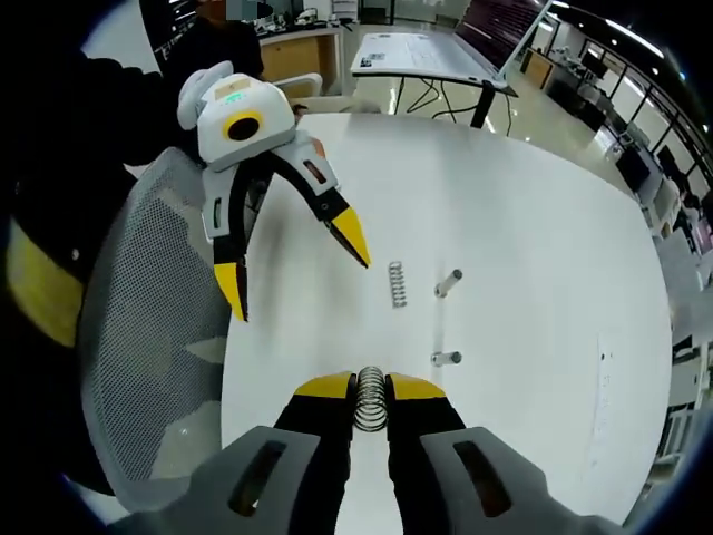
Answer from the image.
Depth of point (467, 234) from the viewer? Approx. 12.0 inches.
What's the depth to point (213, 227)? Approx. 6.3 inches.
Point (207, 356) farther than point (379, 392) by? Approx. 5.6 inches.
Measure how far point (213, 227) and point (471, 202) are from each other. Approx. 13.4 inches.
